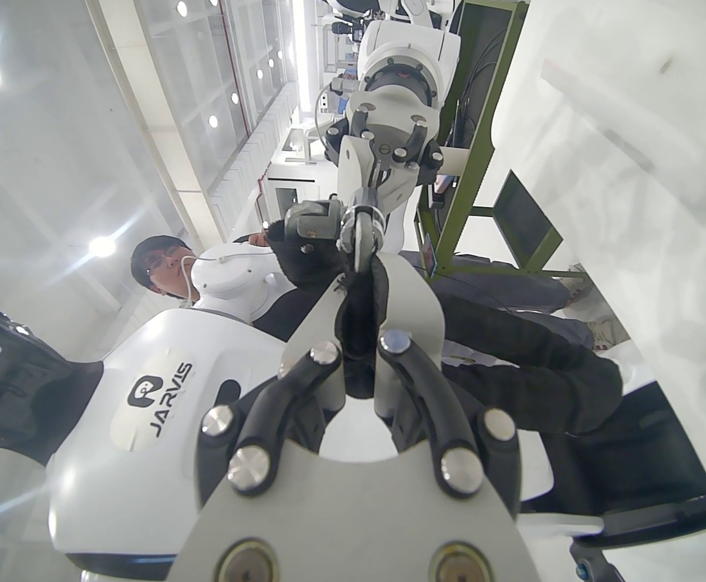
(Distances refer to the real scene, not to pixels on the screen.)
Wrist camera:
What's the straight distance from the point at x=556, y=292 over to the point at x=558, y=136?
1042 mm
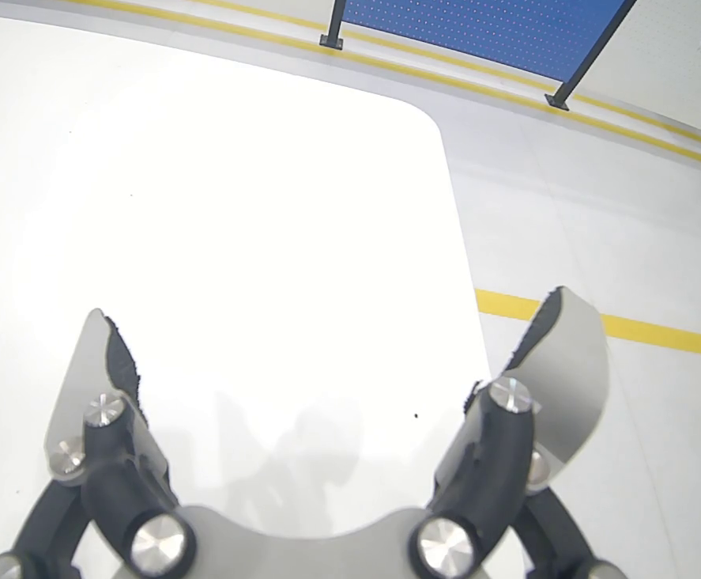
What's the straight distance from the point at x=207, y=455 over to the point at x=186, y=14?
2601 mm
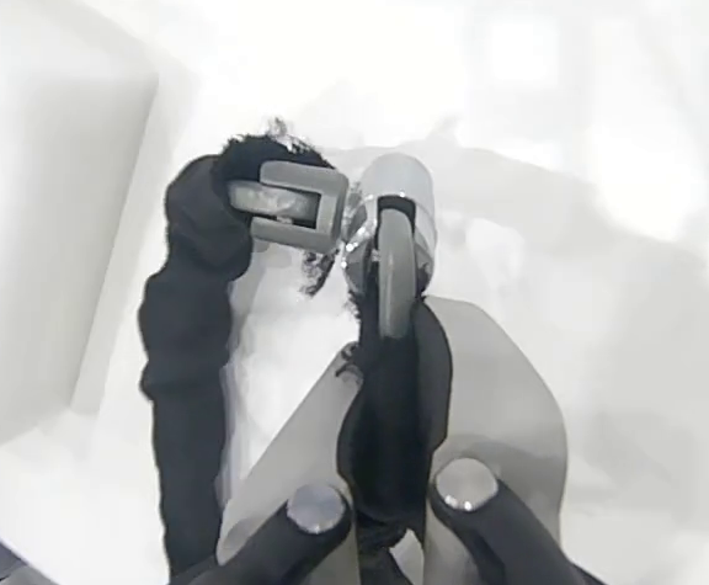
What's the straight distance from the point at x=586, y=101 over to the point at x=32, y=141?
154 mm
